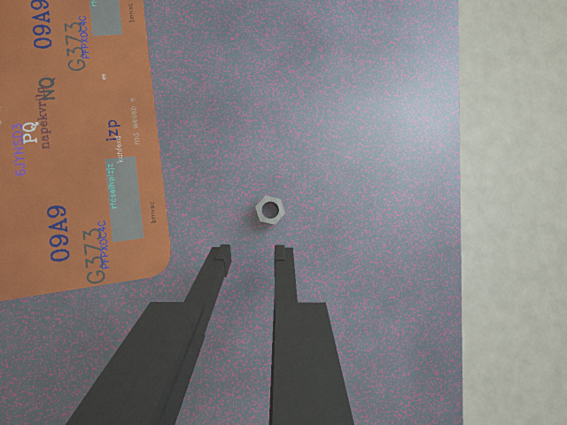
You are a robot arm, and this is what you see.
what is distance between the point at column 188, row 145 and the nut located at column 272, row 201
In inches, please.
The distance is about 3.0in.
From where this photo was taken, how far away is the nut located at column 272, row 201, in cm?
Its depth is about 18.7cm.
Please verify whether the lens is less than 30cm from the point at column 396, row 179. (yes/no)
yes
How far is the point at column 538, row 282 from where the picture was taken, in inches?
44.7in.
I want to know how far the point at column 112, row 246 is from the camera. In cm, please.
Roughly 18.1cm from the viewpoint.
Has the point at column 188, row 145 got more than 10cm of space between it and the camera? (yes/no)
yes
